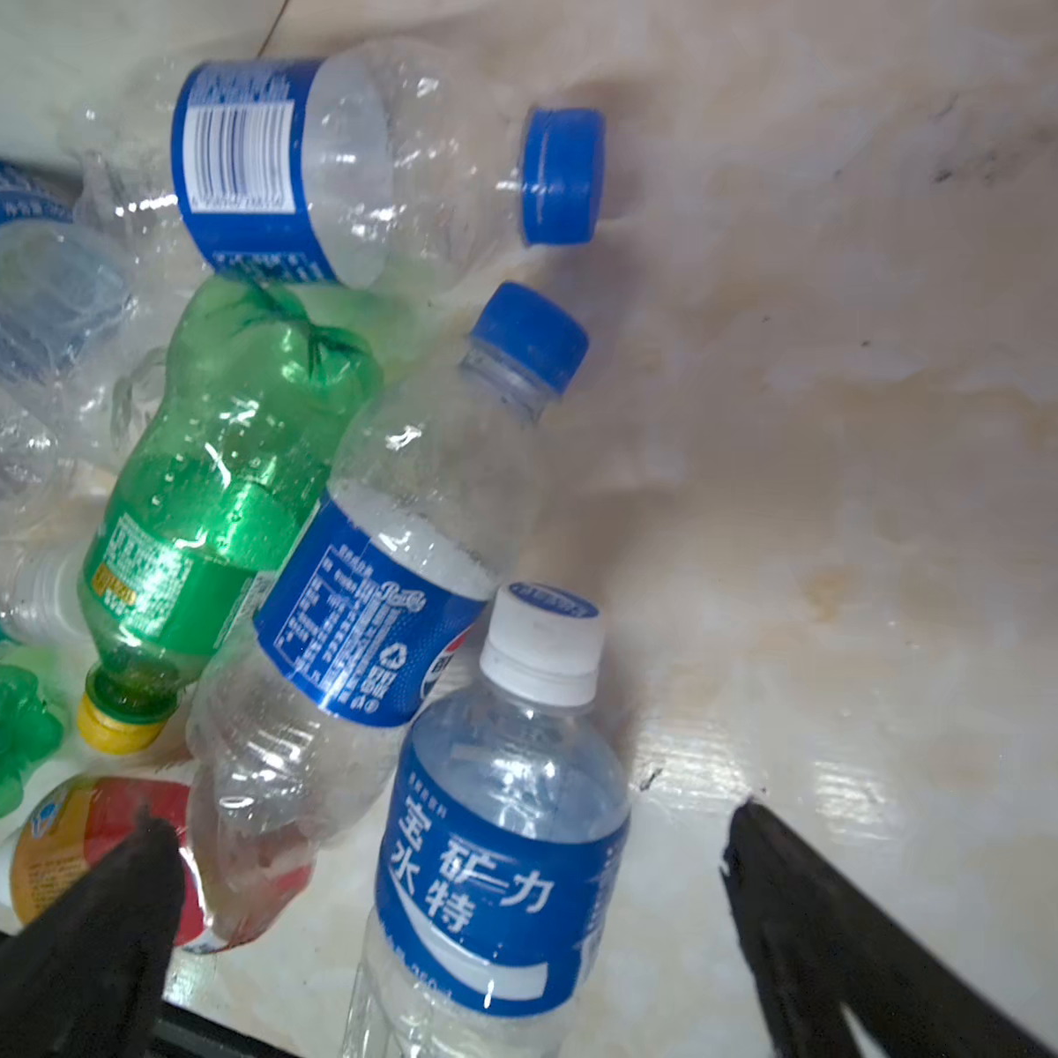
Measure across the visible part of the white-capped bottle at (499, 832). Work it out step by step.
True size ~ 5.9 cm
Opposite edges: (388, 809), (620, 858)
Apparent size = sqrt((620 - 388)**2 + (858 - 809)**2) = 237 px
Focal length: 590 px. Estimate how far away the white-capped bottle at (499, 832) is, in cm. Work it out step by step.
Distance from the camera = focal length * true size / apparent size = 590 * 5.9 / 237 = 14.7 cm
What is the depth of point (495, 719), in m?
0.149
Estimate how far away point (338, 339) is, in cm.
17.7
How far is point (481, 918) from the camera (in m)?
0.137
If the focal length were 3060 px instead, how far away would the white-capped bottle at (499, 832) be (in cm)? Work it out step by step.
Distance from the camera = focal length * true size / apparent size = 3060 * 5.9 / 237 = 76.2 cm
